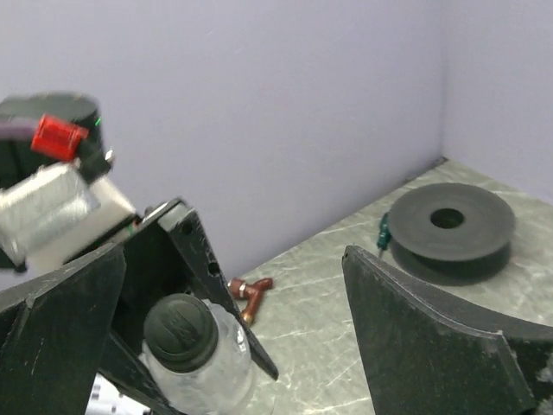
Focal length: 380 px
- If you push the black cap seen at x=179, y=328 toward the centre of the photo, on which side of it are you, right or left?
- left
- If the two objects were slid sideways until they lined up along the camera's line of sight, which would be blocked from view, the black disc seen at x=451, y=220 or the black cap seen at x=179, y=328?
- the black disc
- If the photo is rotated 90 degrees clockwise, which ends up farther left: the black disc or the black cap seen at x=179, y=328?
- the black cap
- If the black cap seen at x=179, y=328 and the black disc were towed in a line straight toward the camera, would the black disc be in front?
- no
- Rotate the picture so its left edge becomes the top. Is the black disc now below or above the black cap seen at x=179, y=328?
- below
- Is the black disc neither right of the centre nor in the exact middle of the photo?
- no
